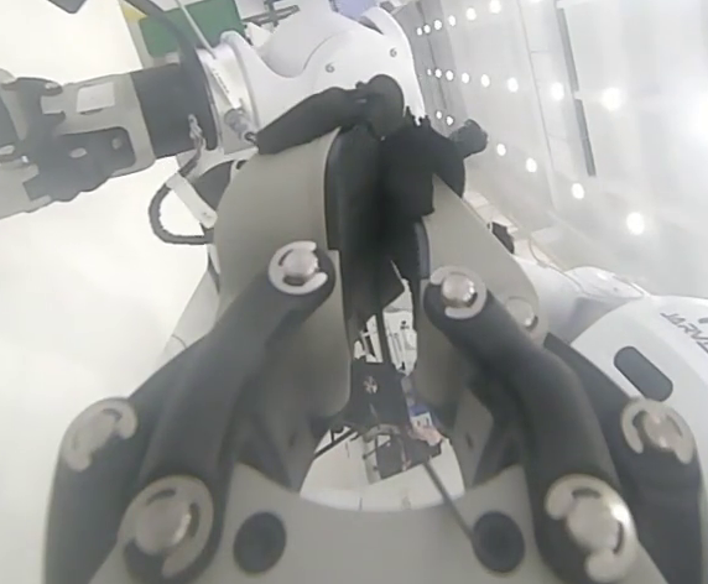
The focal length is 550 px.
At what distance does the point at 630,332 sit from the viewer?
1.669 ft

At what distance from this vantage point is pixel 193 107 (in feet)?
1.036

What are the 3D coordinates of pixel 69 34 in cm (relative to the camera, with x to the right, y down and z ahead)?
(-34.4, -31.8, 63.3)

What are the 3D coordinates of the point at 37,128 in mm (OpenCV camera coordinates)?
(-166, -91, 291)

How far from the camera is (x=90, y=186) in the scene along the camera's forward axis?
31.9cm

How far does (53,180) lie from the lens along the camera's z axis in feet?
0.996

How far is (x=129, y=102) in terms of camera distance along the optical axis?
0.306m

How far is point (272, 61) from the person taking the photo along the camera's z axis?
1.085 ft

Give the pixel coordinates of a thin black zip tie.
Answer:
[437, 474]

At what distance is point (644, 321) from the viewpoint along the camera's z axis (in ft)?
1.643

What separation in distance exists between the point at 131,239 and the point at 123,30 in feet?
1.083

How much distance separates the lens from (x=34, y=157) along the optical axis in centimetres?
29.2
